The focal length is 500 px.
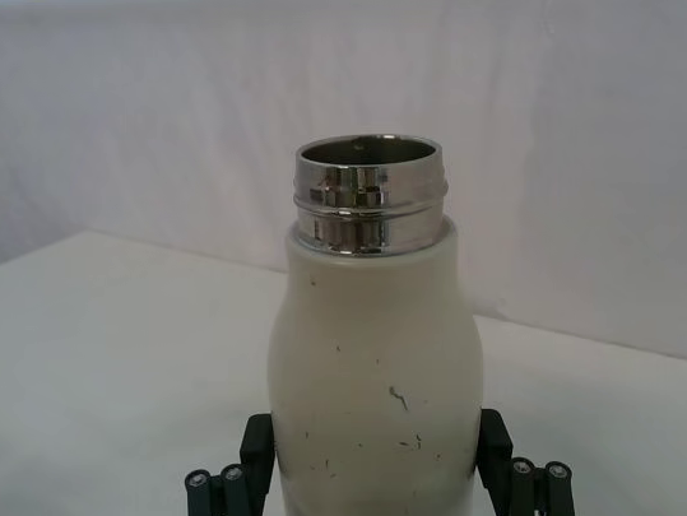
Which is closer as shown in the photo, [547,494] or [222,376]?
[547,494]

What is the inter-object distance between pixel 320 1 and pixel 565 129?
231mm

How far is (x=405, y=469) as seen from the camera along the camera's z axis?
13.7cm

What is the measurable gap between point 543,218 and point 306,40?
261 millimetres

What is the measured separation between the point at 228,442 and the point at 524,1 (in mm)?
379

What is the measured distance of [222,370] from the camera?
0.424 meters

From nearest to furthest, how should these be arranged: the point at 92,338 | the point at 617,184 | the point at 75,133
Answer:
the point at 617,184
the point at 92,338
the point at 75,133

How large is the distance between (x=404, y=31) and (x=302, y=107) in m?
0.121

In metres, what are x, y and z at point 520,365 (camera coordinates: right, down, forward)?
(0.147, 0.089, 0.412)

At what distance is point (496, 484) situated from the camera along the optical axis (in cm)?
14.5

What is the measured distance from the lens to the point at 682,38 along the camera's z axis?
32.7cm

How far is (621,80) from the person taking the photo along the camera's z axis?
352mm

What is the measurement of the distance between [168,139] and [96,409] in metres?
0.318

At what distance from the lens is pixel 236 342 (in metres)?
0.463

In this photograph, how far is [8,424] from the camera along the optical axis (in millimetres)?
372

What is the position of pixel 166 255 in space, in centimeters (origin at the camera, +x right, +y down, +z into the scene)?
(-23.0, -0.3, 65.7)

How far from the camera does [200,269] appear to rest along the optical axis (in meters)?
0.614

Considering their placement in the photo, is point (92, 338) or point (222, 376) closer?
point (222, 376)

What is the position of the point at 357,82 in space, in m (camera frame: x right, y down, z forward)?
(0.013, -0.156, 0.446)

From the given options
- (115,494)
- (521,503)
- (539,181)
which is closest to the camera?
(521,503)

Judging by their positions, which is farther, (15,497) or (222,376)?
(222,376)

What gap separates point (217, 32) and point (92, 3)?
0.172 m

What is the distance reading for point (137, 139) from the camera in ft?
1.979
